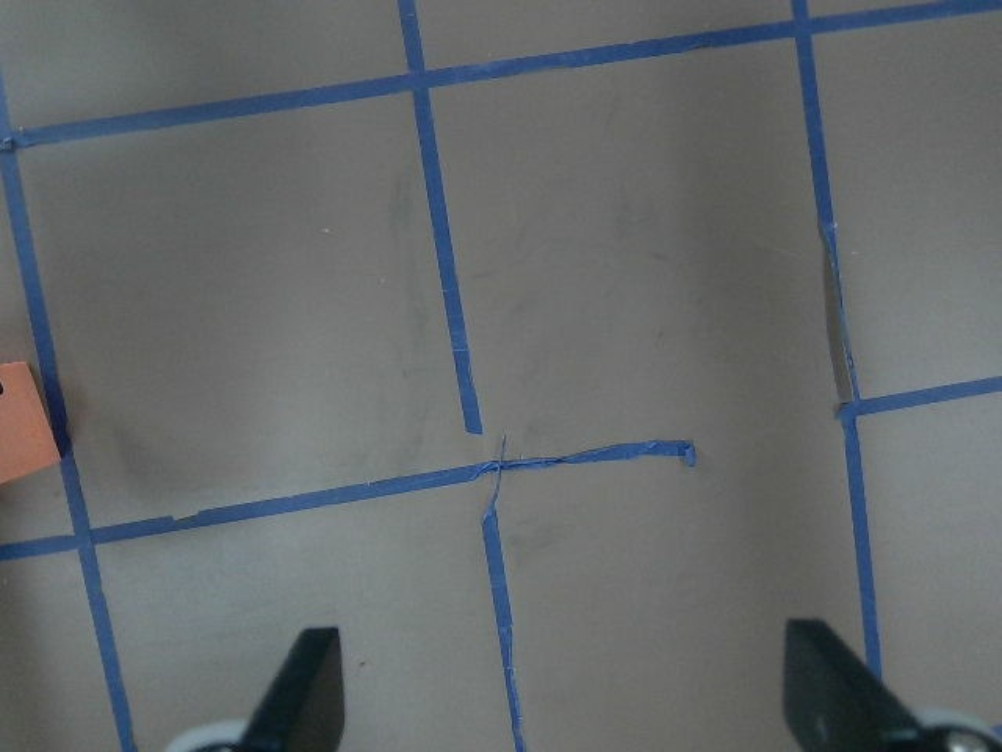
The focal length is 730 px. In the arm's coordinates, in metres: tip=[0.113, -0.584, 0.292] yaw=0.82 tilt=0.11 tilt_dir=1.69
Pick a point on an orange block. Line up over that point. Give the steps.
Orange block: pixel (28, 450)
Spot straight below the gripper: (495, 462)
Gap right in the image ≈ -0.264 m
Gap up in the image ≈ 0.020 m
Image right, in the arm's axes = (cos(yaw), sin(yaw)) = (cos(0.82), sin(0.82)) = (0.682, 0.731)
Image up, in the arm's axes = (-sin(yaw), cos(yaw)) = (-0.731, 0.682)
Move = gap right × image right + gap up × image up = -0.264 × (0.682, 0.731) + 0.020 × (-0.731, 0.682) = (-0.195, -0.179) m
Target = tip + move = (0.113, -0.584) + (-0.195, -0.179) = (-0.082, -0.763) m
Length of the move = √((-0.195)² + (-0.179)²) = 0.265 m
Lined up before moving (within 0.02 m)? 0.265 ≥ 0.02, so no
